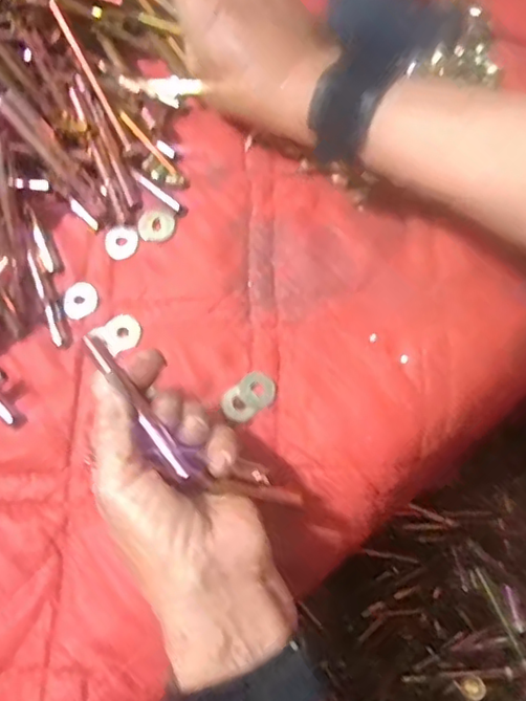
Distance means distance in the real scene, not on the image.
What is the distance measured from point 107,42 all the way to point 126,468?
31.0 cm

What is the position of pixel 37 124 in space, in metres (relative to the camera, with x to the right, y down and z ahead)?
(-0.143, -0.144, 0.403)

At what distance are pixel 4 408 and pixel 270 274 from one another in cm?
18.2

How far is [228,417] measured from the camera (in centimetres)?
37.7

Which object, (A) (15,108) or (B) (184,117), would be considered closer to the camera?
(A) (15,108)

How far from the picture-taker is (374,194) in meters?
0.41

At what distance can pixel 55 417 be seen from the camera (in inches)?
15.19

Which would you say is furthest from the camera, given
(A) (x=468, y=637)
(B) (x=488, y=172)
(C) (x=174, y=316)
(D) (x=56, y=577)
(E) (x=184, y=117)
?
(A) (x=468, y=637)

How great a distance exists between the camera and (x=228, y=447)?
0.31m

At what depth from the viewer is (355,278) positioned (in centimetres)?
39.6

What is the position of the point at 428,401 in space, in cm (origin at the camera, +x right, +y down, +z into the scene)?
(9.7, 3.0, 37.7)

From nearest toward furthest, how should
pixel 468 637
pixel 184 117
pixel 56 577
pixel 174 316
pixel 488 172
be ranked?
1. pixel 488 172
2. pixel 56 577
3. pixel 174 316
4. pixel 184 117
5. pixel 468 637

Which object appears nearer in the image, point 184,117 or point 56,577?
point 56,577

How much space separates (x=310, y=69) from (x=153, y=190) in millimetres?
127

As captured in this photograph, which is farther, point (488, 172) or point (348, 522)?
point (348, 522)

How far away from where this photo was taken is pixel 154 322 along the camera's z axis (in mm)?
401

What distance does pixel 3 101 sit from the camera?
0.39 metres

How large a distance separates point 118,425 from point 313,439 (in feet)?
0.40

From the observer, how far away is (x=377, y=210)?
41.2 centimetres

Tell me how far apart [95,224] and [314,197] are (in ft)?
0.48

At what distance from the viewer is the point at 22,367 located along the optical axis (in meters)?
0.39

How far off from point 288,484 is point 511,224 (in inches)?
7.23

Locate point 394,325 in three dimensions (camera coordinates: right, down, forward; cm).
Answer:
(8.0, -1.5, 38.7)
